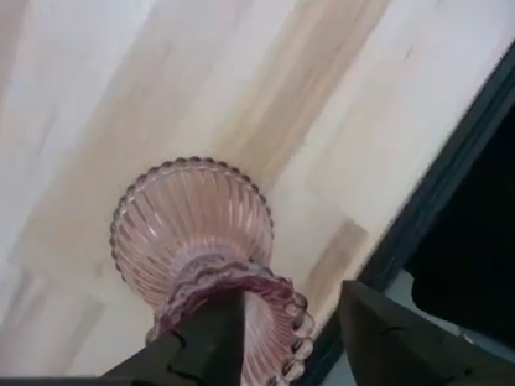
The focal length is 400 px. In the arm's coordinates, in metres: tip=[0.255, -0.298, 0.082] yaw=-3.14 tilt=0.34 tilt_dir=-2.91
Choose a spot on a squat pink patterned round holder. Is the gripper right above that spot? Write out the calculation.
Squat pink patterned round holder: pixel (192, 227)
Going straight down, the gripper lands at: (206, 209)
Offset right in the picture ≈ -0.017 m
Offset up in the picture ≈ 0.006 m (measured in the arm's xy plane; from this camera angle, the point appears below the landing spot)
Picture right, in the arm's axes = (cos(yaw), sin(yaw)) = (cos(-3.14), sin(-3.14)) = (-1.000, -0.002)
Picture up, in the arm's axes = (-sin(yaw), cos(yaw)) = (0.002, -1.000)
Move = offset right × picture right + offset up × picture up = -0.017 × (-1.000, -0.002) + 0.006 × (0.002, -1.000) = (0.017, -0.006) m
Target = tip + move = (0.255, -0.298) + (0.017, -0.006) = (0.272, -0.304) m
Distance to move = √(0.017² + (-0.006)²) = 0.018 m
Lined up (within 0.02 m)? 0.018 < 0.02, so yes
